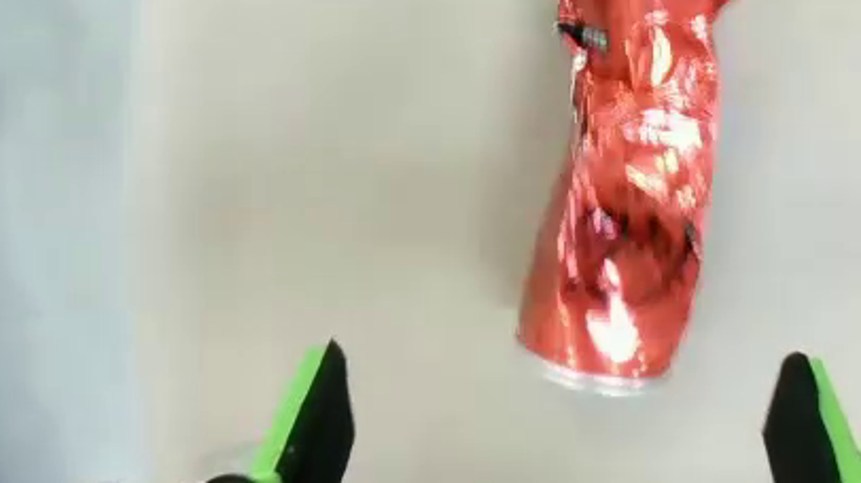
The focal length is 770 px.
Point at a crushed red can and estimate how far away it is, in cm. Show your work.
Position in the image: (609, 284)
Edge pixels: (568, 157), (711, 175)
Size in the image = √((711 − 568)² + (175 − 157)²) = 144 px
True size ≈ 4.1 cm
Distance = focal length × true size ÷ size in the image = 770 × 4.1 ÷ 144 = 21.9 cm
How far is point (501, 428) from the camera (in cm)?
27.1
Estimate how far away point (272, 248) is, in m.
0.258
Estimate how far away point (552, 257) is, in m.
0.218
